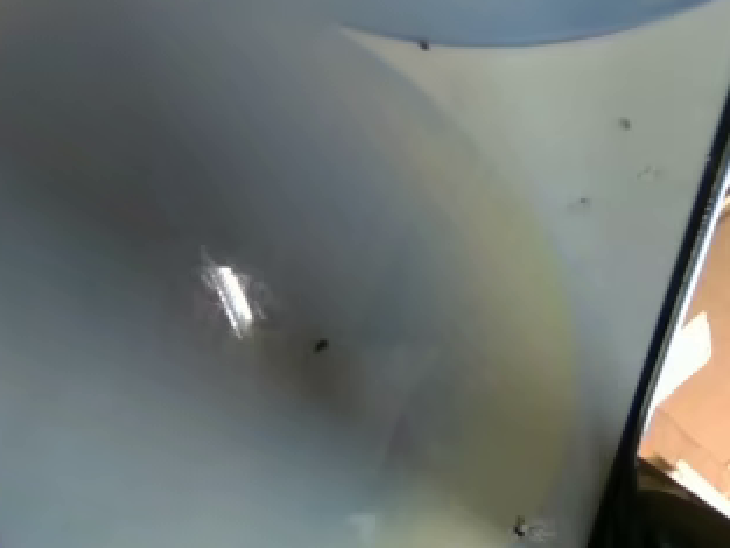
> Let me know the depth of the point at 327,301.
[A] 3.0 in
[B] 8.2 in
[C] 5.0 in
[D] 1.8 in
[A]
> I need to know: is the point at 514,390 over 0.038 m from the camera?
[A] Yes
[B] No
[A]
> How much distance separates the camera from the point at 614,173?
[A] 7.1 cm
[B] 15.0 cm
[A]
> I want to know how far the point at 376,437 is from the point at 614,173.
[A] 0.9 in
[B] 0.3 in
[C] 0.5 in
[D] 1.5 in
[D]
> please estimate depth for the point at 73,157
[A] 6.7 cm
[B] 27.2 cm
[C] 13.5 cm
[A]
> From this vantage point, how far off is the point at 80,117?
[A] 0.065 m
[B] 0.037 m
[A]
